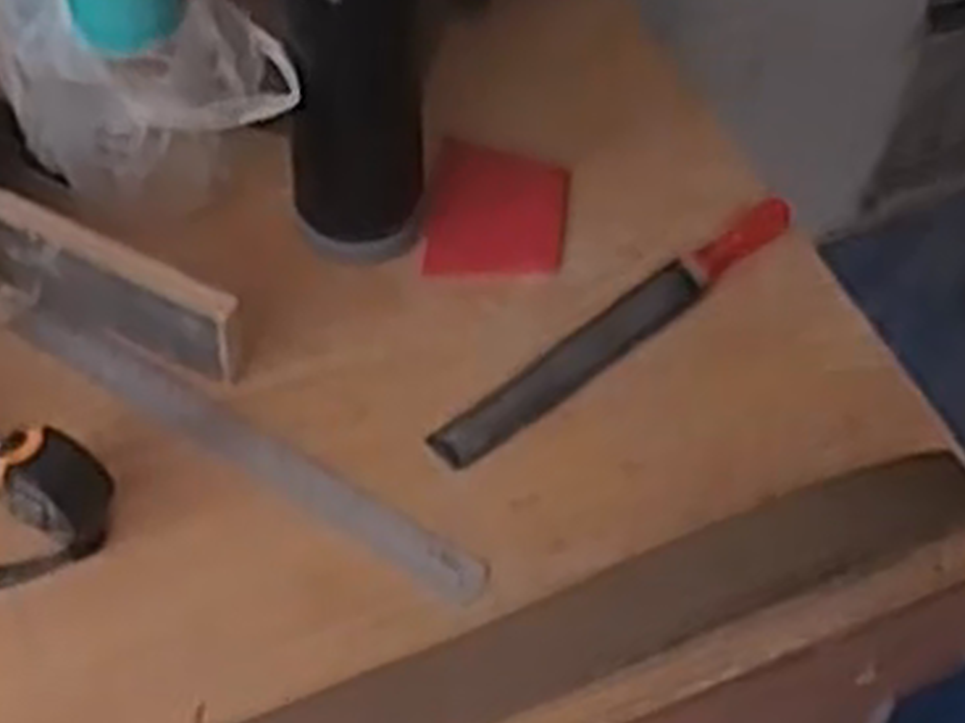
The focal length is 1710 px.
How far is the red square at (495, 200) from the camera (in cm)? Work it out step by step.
Endpoints: (426, 209), (569, 209)
True size: about 8.7 cm
Size in the image = 569 - 426 = 143 px
Distance from the camera = focal length * true size / size in the image = 1710 * 8.7 / 143 = 104.0 cm
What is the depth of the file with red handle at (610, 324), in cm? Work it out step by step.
Endpoints: (437, 458), (788, 203)
True size: about 25.3 cm
Size in the image = sqrt((788 - 437)^2 + (458 - 203)^2) = 434 px
Distance from the camera = focal length * true size / size in the image = 1710 * 25.3 / 434 = 99.7 cm
